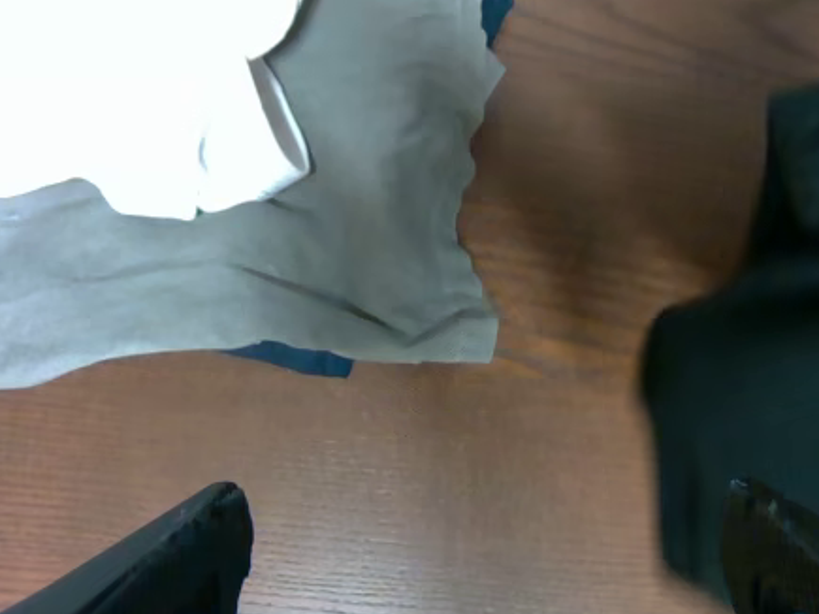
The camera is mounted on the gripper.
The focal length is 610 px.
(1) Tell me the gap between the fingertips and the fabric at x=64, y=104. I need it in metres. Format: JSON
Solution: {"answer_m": 0.219}
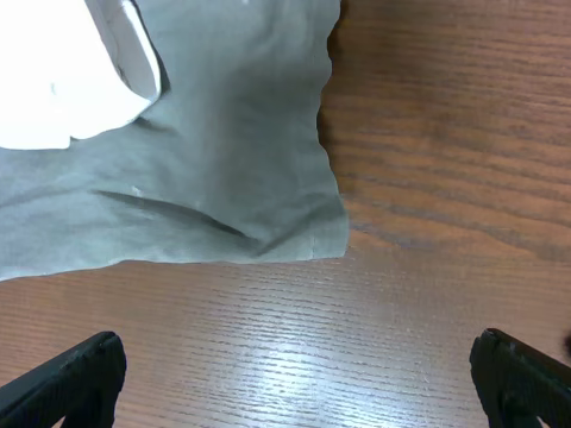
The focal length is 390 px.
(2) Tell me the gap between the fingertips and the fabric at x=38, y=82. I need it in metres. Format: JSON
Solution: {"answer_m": 0.142}
